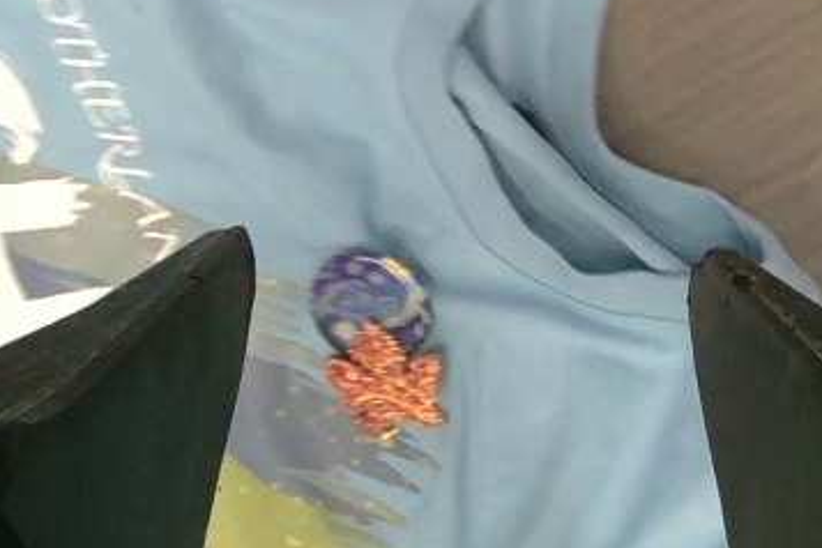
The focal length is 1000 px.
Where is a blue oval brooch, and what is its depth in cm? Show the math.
Location: (367, 291)
Opposite edges: (357, 250), (400, 429)
Apparent size = √((400 - 357)² + (429 - 250)²) = 184 px
Real size ≈ 6.5 cm
Distance = focal length · real size / apparent size = 1000 · 6.5 / 184 = 35.3 cm
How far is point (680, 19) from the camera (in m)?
0.322
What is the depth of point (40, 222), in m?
0.384
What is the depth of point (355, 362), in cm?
34.9
